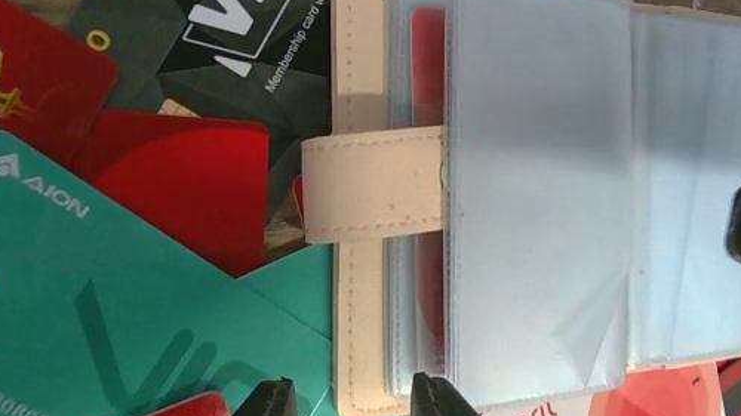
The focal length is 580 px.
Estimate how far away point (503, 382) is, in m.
0.127
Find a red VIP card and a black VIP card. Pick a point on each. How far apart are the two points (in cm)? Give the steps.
Red VIP card: pixel (191, 175), depth ≈ 11.9 cm
Black VIP card: pixel (208, 0), depth ≈ 12.0 cm
Gap in the image plane ≈ 3.6 cm
Depth gap = 12.0 - 11.9 = 0.1 cm
Distance = √(gap in the image plane² + depth gap²) = √(3.6² + 0.1²) = 3.6 cm
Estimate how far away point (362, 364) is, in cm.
13.0
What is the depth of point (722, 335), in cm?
16.8
